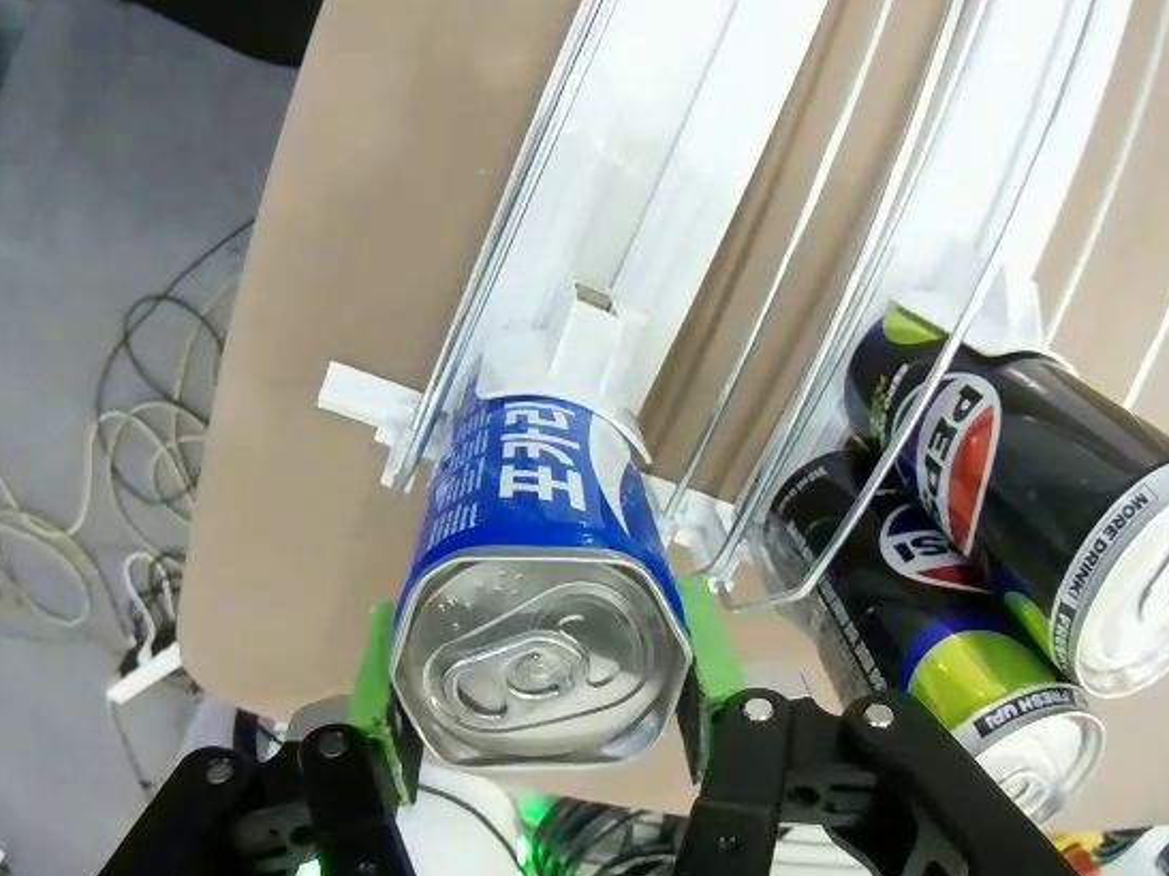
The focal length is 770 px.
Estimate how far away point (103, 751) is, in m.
1.505
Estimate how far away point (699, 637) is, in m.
0.124
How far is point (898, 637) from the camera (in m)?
0.172
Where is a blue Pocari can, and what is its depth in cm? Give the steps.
Position in the image: (539, 618)
Opposite edges: (411, 573), (676, 595)
Size in the image = sqrt((676 - 411)**2 + (595 - 573)**2) = 266 px
Physical size ~ 4.2 cm
Distance from the camera = focal length * physical size / size in the image = 770 * 4.2 / 266 = 12.2 cm
